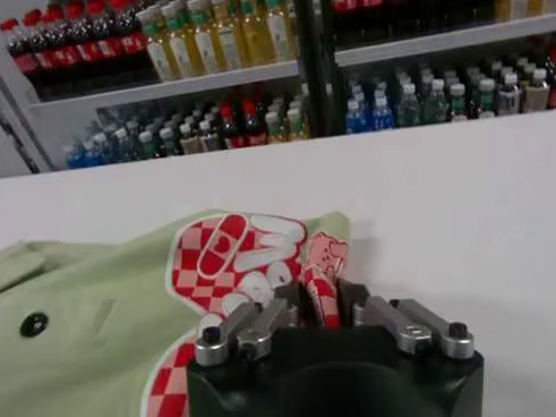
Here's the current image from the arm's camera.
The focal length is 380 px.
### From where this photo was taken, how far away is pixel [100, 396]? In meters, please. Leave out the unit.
0.227

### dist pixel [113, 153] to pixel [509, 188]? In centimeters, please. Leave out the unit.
126.9

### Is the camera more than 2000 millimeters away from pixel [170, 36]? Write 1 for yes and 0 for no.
0

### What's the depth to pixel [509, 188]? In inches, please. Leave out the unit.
10.9

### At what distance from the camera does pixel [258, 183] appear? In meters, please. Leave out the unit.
0.374

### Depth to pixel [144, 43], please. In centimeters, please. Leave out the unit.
111.4

